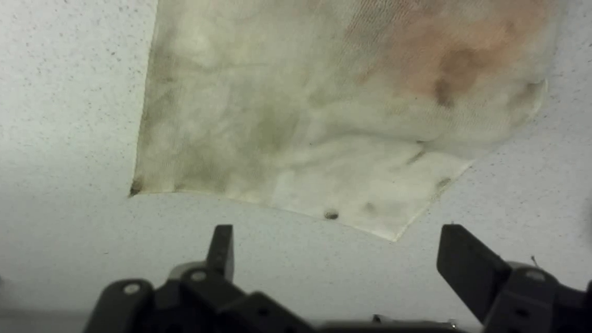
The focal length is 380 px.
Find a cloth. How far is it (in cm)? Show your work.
Pixel: (329, 103)
Opposite edges: (142, 120), (527, 120)
Apparent span = 527 - 142 = 385 px
Physical span: about 31.6 cm
Distance from the camera = focal length * physical span / apparent span = 380 * 31.6 / 385 = 31.2 cm
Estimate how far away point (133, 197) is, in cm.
40.9
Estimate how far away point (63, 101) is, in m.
0.327
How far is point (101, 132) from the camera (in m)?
0.349
